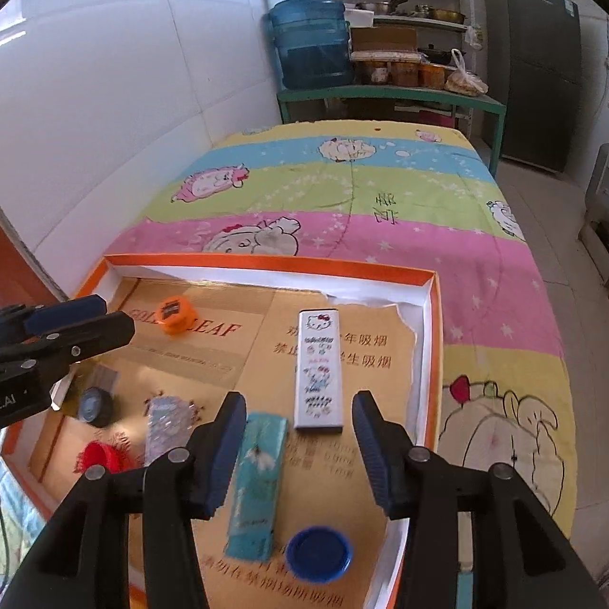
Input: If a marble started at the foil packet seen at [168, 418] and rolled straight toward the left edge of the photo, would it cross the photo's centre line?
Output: no
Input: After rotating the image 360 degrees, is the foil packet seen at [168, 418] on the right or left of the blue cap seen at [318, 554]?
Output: left
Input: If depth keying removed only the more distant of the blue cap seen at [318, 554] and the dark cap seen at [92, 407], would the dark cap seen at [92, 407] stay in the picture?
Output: no
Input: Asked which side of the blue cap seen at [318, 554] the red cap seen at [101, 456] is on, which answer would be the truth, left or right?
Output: left
